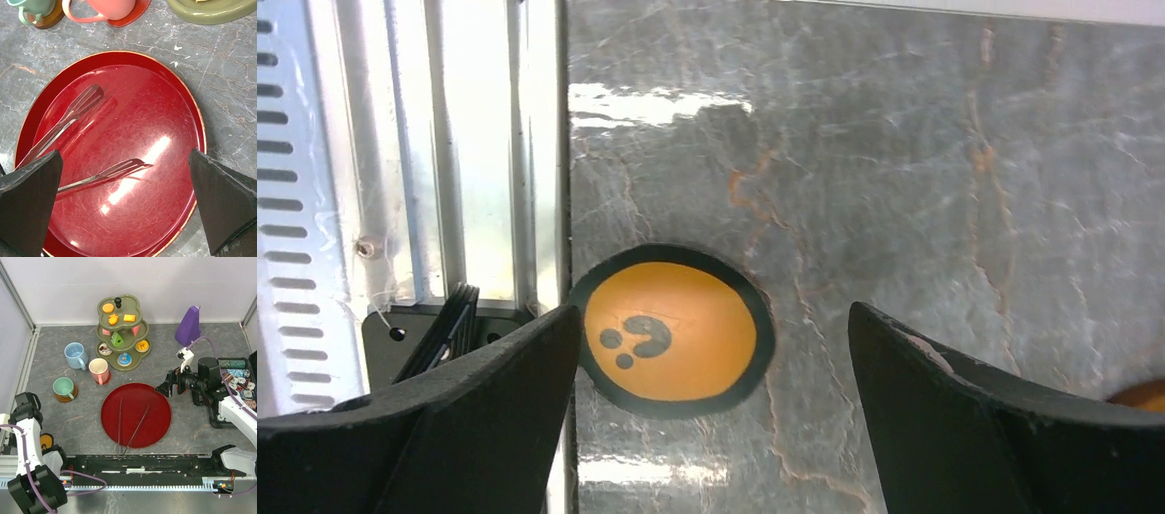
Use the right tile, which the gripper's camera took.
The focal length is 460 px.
[request] If I'm looking through this camera, how far away is the metal rail at x=419, y=161 (mm)? Answer in JSON.
[reply] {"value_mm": 180}
[request] How far is the orange disc at x=670, y=334 laterally from where the fingertips are (mm)? Answer in JSON. Use signs: + is right.
[reply] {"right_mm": -19}
[request] Does reaching the metal rail at x=419, y=161 mean moving the hand left or right? Answer in JSON.
[reply] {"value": "left"}
[request] How far must the jaws travel forward to reach the level of the orange disc at x=670, y=334 (mm)? Answer in JSON.
[reply] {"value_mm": 23}
